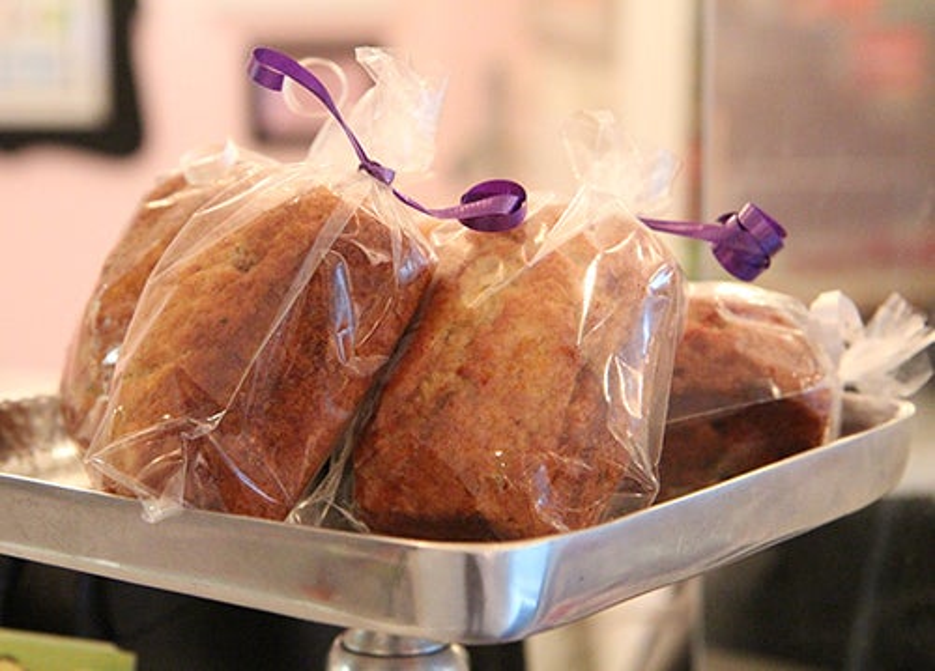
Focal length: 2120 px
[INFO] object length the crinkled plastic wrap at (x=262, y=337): 0.20 m
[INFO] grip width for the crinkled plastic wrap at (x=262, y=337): 0.09 m
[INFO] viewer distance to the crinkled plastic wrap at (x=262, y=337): 0.81 m
